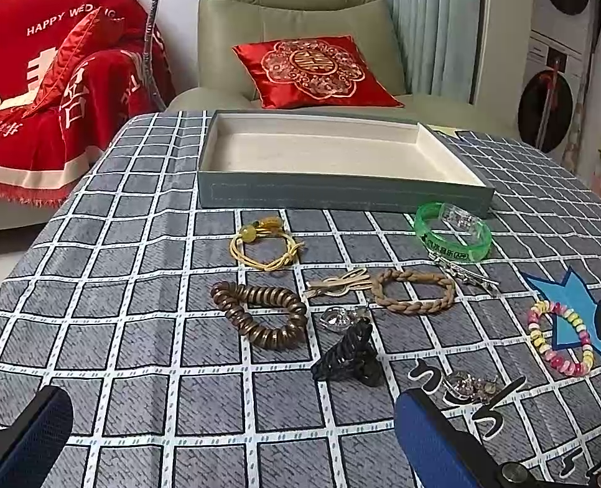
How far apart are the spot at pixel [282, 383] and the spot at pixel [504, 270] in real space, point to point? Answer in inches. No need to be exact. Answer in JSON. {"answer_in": 9}
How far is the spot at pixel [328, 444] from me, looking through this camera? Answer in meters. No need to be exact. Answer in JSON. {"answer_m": 0.16}
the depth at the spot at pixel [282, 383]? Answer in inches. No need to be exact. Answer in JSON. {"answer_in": 8}
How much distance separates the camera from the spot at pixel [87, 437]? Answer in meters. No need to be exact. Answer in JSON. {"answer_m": 0.15}
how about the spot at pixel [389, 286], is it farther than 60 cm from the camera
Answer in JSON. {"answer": false}
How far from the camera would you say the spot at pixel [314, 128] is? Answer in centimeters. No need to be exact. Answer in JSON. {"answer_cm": 51}
